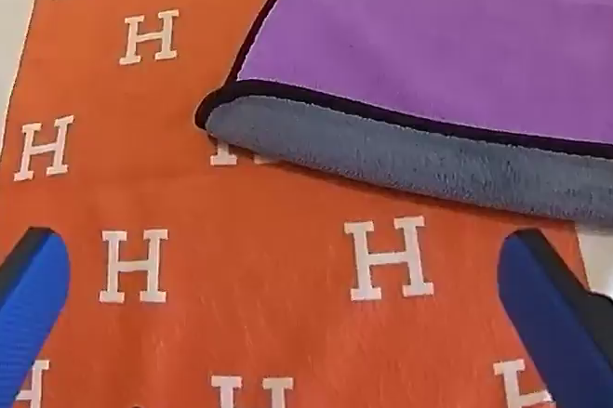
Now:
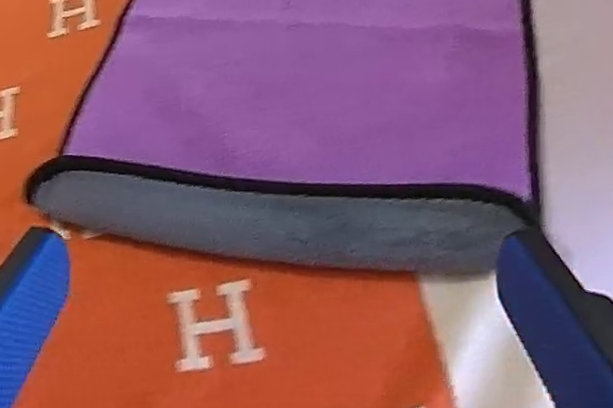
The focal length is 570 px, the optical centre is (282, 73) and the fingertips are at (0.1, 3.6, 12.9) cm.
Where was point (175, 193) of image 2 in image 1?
[358, 127]
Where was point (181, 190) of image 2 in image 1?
[365, 124]
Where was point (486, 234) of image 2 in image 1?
out of view
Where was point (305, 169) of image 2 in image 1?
[484, 117]
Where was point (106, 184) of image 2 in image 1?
[287, 112]
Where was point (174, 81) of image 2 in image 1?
[352, 21]
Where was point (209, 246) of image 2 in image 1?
[388, 181]
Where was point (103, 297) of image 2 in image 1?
[274, 224]
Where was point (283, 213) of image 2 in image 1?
[463, 155]
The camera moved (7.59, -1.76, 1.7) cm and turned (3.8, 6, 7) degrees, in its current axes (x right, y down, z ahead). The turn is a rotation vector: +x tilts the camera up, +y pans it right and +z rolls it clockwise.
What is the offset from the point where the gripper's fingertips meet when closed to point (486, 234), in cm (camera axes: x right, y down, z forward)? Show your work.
Same point in image 1: out of view, so can't triangulate
Depth by eye ≈ 26.4 cm
Right of the camera ≈ 10.2 cm
Down from the camera ≈ 8.1 cm
Offset = (right, down, depth) − fingertips = (10.2, 8.1, 26.4) − (0.1, 3.6, 12.9) = (10.1, 4.5, 13.5) cm
Between the fingers? no
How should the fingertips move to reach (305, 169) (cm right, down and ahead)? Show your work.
Same point in image 1: (484, 117)
Lens distortion: too large to triangulate
Depth by eye ≈ 31.9 cm
Right of the camera = (x − centre x) × depth / focal length = (305 − 282) × 31.9 / 570 = 1.3 cm
Down from the camera = (y − centre y) × depth / focal length = (169 − 73) × 31.9 / 570 = 5.4 cm
Offset = (right, down, depth) − fingertips = (1.3, 5.4, 31.9) − (0.1, 3.6, 12.9) = (1.2, 1.8, 19.0) cm
Between the fingers? no
